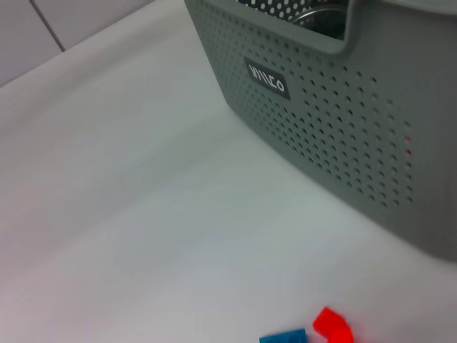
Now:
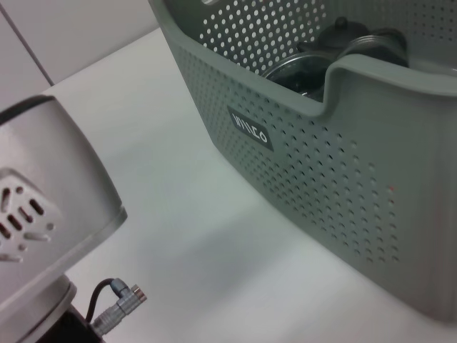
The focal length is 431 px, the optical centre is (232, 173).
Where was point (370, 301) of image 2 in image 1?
[382, 246]
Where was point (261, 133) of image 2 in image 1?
[278, 81]
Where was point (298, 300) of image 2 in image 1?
[312, 246]
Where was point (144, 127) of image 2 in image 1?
[158, 89]
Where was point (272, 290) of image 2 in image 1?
[286, 237]
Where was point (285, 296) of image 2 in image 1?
[299, 243]
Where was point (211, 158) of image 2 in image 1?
[225, 117]
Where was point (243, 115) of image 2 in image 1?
[260, 65]
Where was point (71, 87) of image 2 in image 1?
[84, 52]
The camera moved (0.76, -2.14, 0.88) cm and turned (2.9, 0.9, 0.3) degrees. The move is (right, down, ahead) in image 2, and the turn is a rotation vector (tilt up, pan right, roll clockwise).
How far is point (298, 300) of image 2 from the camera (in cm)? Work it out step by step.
Same point in image 1: (312, 246)
Lens distortion: small
Without the rotation = (312, 246) rotated by (-2.9, -0.9, -0.3) degrees = (306, 268)
Shift in y = 268 - 300 = -32 px
Pixels from centre = 268 - 173 = 95 px
Depth = (focal length × move down - pixels from centre × move ahead) / shift = (431 × (-2.14) - 95 × 0.88) / (-32) = (-922.34 - 83.6) / (-32) = -1005.94 / (-32) = 31.4 cm
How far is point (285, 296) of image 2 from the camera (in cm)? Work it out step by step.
Same point in image 1: (299, 243)
Lens distortion: small
Without the rotation = (299, 243) rotated by (-2.9, -0.9, -0.3) degrees = (293, 265)
Shift in y = 265 - 296 = -31 px
Pixels from centre = 265 - 173 = 92 px
Depth = (focal length × move down - pixels from centre × move ahead) / shift = (431 × (-2.14) - 92 × 0.88) / (-31) = (-922.34 - 80.96) / (-31) = -1003.3 / (-31) = 32.4 cm
